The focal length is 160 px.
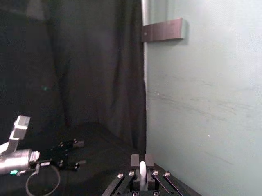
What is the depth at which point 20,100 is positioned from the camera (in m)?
0.791

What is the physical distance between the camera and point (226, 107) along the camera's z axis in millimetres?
666

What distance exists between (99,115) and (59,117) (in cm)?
23.6

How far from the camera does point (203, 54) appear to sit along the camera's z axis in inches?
27.74

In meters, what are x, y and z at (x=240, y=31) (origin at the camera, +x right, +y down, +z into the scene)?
(0.401, -0.244, 0.582)

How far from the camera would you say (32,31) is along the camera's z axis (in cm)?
73.7

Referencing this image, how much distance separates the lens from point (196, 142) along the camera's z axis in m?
0.812

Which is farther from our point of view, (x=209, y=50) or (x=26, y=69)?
(x=26, y=69)

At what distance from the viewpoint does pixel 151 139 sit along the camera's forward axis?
1.081m

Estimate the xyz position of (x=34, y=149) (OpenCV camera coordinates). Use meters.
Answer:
(-0.446, 0.236, 0.737)

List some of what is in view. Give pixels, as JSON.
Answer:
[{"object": "white spoon", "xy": [142, 170]}]

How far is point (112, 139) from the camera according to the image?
2.605 feet

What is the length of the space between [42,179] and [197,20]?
0.869 meters

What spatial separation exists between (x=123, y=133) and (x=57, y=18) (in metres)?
0.762

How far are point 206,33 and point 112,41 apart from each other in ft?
1.593

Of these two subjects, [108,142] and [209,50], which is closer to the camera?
[209,50]

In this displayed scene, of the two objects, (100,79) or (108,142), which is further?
(100,79)

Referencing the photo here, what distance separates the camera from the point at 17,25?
27.81 inches
